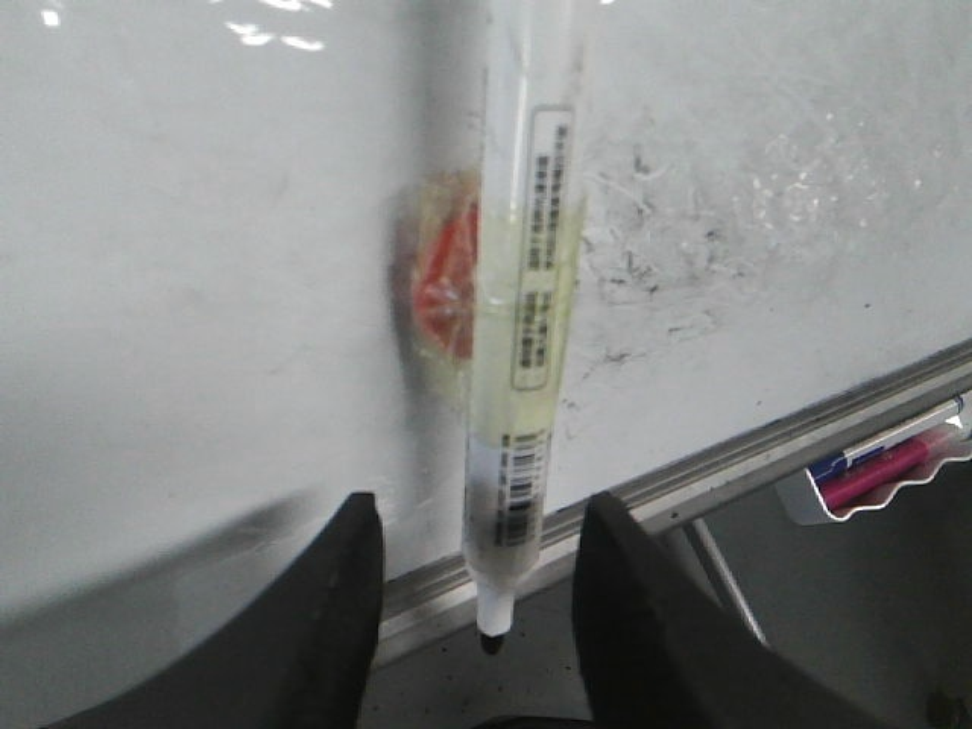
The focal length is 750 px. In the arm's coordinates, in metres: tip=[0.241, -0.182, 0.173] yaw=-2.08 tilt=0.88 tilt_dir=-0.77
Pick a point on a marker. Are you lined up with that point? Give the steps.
Marker: at (532, 201)
Where the gripper would land if lowered straight down: (397, 596)
Error right in the picture ≈ -0.005 m, after correcting for the viewing angle (in raw pixels, the point is right of the landing spot)
Error up in the picture ≈ 0.042 m
Picture right, in the arm's axes = (cos(yaw), sin(yaw)) = (cos(-2.08), sin(-2.08)) = (-0.487, -0.873)
Picture up, in the arm's axes = (-sin(yaw), cos(yaw)) = (0.873, -0.487)
Move = error right × picture right + error up × picture up = -0.005 × (-0.487, -0.873) + 0.042 × (0.873, -0.487) = (0.039, -0.016) m
Goal = tip + move = (0.241, -0.182) + (0.039, -0.016) = (0.280, -0.198) m
Length of the move = √(0.039² + (-0.016)²) = 0.042 m
Lined up (within 0.02 m)? 0.042 ≥ 0.02, so no
